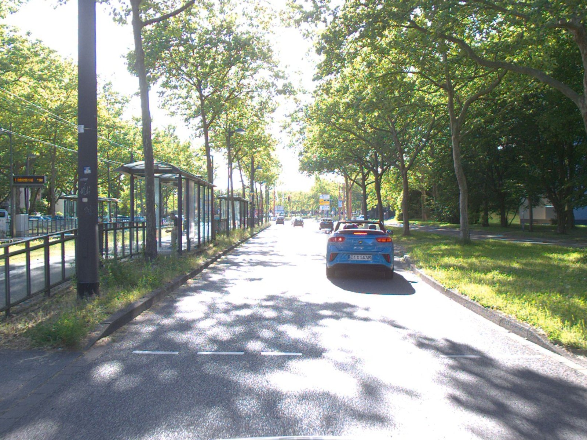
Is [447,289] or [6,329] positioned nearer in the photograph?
[6,329]

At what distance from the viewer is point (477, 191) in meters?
53.9

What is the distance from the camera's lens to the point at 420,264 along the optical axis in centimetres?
1758

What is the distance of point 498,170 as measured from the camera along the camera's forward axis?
4919cm

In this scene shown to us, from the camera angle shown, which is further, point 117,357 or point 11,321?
point 11,321

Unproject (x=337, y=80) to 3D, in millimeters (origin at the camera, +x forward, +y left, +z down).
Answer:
(18254, -1358, -4121)

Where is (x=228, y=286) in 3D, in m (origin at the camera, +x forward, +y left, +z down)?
(13.04, 1.44, 1.39)

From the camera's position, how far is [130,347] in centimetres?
681

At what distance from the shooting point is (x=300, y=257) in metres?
22.8

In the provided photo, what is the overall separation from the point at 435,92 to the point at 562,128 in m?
7.23

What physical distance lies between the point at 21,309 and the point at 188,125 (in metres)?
31.1

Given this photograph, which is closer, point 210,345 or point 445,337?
point 210,345

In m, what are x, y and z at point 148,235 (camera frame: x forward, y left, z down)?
(14.86, 3.64, 0.37)

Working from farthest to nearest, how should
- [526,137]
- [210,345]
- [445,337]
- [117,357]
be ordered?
[526,137] > [445,337] > [210,345] > [117,357]

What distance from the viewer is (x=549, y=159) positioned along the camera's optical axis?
1492 inches

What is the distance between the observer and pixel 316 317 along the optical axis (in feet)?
29.8

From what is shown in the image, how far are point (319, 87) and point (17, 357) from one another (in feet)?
51.2

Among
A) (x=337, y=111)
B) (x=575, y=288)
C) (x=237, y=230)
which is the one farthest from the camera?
(x=337, y=111)

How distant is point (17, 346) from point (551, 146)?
35.0 m

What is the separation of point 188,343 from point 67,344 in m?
1.36

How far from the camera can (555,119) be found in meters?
29.4

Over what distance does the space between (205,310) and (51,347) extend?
3234 mm

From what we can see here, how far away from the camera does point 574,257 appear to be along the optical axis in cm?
1839
